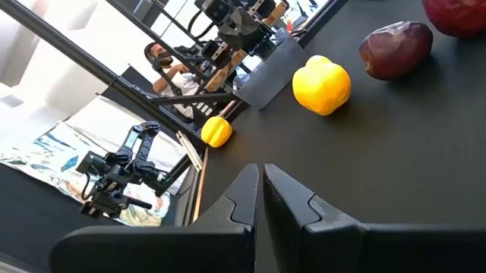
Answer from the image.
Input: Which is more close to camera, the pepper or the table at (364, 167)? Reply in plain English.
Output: Of the pepper and the table, the shallower in depth is the table.
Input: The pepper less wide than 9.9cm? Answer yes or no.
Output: Yes.
